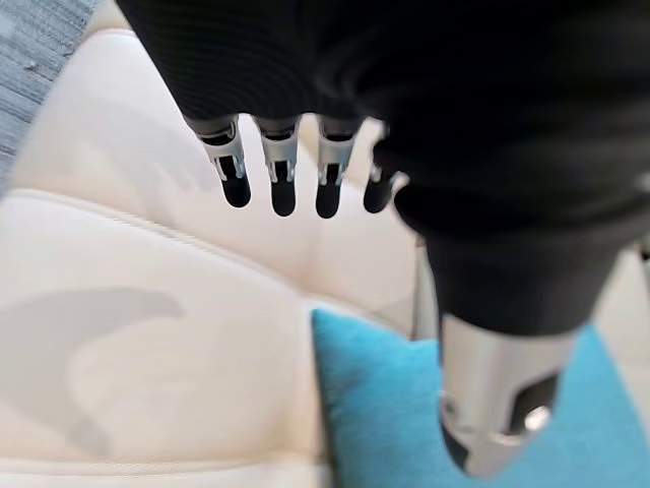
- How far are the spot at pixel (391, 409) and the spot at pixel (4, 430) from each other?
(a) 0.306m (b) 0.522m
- (a)
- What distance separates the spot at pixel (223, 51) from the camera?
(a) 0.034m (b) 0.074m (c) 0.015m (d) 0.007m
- (b)
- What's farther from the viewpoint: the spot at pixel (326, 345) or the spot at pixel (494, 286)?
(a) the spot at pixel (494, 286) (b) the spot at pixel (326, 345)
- (b)
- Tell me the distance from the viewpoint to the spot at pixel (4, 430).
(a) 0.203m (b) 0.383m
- (a)
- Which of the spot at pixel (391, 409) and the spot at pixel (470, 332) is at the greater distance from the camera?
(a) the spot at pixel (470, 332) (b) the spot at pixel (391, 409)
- (b)
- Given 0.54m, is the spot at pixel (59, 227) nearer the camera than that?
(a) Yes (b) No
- (a)
